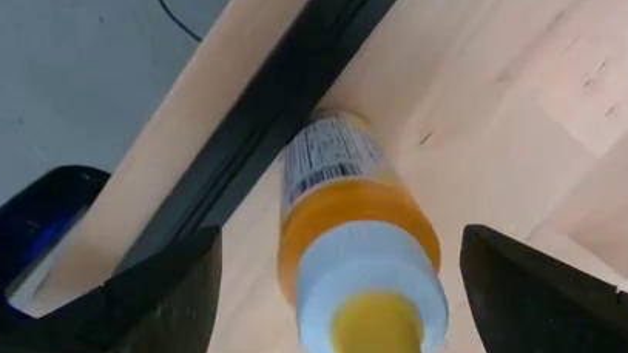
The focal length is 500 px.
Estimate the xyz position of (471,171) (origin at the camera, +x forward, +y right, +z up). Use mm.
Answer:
(181, 56, 2)

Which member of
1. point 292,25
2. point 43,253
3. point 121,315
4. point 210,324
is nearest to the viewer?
point 121,315

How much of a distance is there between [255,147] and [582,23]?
11.6 centimetres

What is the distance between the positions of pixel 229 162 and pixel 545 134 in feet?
0.366

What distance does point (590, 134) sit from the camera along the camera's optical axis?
18.0cm

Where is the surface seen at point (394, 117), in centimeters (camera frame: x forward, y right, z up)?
(17.2, 2.7, 2.0)

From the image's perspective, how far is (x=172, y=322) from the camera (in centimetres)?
7.5

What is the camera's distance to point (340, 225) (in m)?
0.094

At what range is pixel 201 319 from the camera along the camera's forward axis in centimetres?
9.0

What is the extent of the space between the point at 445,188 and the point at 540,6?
0.069 meters

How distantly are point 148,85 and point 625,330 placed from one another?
0.961 m

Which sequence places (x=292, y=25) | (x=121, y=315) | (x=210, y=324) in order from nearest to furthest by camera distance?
(x=121, y=315) → (x=210, y=324) → (x=292, y=25)

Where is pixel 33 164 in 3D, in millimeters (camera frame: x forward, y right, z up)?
(977, -561, 25)

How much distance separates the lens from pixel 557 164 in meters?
0.183

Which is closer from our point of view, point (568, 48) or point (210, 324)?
point (210, 324)

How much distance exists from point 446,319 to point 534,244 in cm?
12.2

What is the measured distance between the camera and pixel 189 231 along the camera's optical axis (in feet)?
0.568

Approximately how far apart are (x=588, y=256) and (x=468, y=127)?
0.075 meters

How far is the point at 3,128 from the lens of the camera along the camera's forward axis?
0.947 m

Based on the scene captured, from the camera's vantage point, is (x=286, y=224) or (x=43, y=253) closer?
(x=286, y=224)

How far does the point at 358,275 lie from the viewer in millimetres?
84

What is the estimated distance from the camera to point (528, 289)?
0.082m
